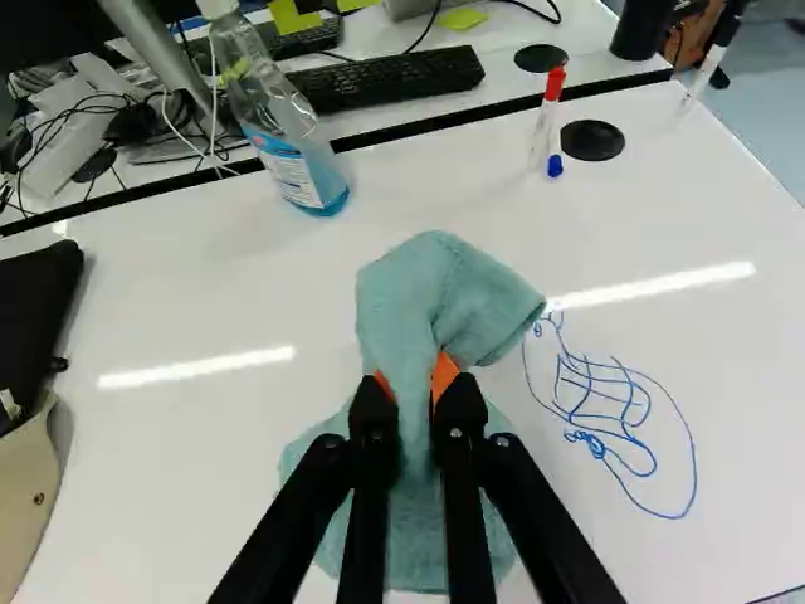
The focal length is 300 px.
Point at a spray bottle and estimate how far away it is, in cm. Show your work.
Position in the image: (292, 139)
Endpoints: (240, 124), (297, 90)
Size in the image = √((297 - 240)² + (124 - 90)²) = 66 px
True size ≈ 7.3 cm
Depth = focal length · true size / size in the image = 300 · 7.3 / 66 = 33.2 cm
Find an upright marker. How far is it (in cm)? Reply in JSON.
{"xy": [547, 120], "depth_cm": 35.3}
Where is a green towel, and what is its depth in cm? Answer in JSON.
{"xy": [434, 296], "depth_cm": 14.8}
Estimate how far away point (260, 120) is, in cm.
31.4
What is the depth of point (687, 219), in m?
0.352
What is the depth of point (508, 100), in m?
0.480
